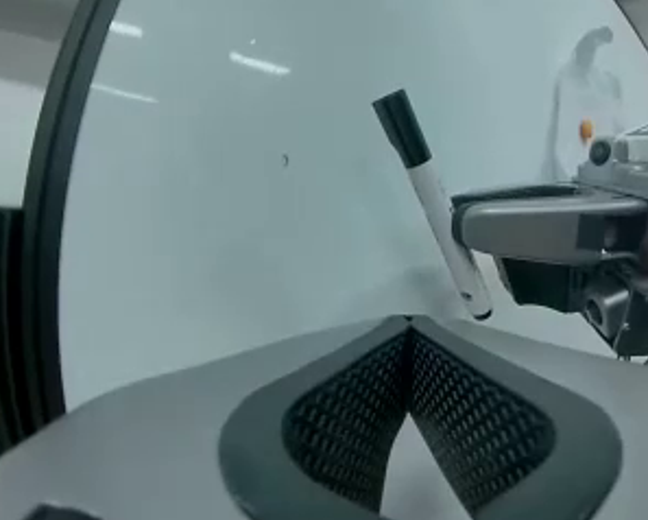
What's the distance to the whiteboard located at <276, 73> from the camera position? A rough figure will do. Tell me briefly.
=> 171 millimeters.
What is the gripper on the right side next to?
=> The gripper on the right is next to the marker, which it appears to be holding.
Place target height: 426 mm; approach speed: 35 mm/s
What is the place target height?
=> The place target height is 426 mm.
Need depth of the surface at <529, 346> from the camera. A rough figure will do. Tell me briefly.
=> Roughly 84 millimeters from the viewpoint.
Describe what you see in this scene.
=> A marker with a white body and a dark cap is held up by a robotic gripper on the right, in front of a glossy pale board with a dark frame edge. In the foreground are gripper fingers with dark, textured inner pads. Light reflections show on the upper part of the board.
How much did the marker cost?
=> The photo can't show what the marker cost, so I can't tell.
